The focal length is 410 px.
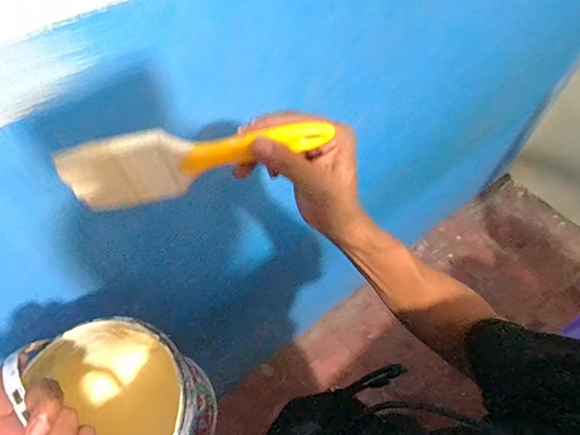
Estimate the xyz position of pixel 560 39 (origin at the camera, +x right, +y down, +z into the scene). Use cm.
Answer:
(82.9, -54.5, 124.8)

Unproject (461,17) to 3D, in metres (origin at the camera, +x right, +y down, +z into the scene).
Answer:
(0.554, -0.645, 1.318)

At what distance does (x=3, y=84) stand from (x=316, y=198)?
0.856 ft

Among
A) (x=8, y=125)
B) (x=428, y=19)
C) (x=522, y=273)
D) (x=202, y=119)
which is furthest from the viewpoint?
(x=522, y=273)

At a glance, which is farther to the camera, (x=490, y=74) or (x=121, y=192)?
(x=490, y=74)

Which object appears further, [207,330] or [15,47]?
[207,330]

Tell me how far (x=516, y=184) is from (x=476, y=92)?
0.510 meters

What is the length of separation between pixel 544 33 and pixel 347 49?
0.634 metres

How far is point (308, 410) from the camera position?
2.030 feet

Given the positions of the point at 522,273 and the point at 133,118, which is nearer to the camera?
the point at 133,118

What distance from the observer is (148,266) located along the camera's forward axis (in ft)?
3.343

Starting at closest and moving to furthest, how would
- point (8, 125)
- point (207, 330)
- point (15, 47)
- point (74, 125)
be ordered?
1. point (15, 47)
2. point (8, 125)
3. point (74, 125)
4. point (207, 330)

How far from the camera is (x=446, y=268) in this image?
162.4 cm

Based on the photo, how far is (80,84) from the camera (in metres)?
0.353

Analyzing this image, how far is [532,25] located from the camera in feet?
4.210

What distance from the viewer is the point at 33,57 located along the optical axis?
319 mm

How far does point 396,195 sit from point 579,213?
2.412 ft

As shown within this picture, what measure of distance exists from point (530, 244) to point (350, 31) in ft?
3.648

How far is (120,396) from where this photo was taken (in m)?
0.563

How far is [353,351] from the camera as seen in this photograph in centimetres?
143.0

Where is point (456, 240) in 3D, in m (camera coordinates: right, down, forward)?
(0.668, 0.092, 1.633)

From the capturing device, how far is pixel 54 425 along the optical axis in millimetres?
287

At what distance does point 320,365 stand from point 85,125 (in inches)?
49.07
